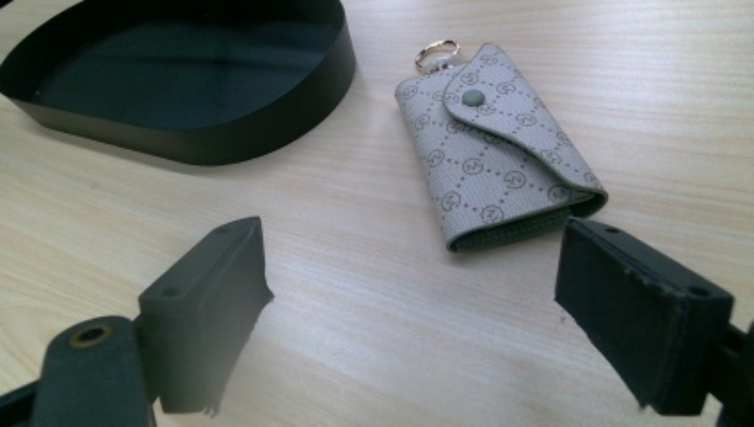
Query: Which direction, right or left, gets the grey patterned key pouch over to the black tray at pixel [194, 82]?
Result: left
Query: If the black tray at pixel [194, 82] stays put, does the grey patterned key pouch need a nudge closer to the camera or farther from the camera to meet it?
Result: farther
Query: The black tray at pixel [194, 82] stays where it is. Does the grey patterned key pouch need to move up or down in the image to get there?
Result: up
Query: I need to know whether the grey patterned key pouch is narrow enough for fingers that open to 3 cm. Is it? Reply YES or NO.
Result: NO
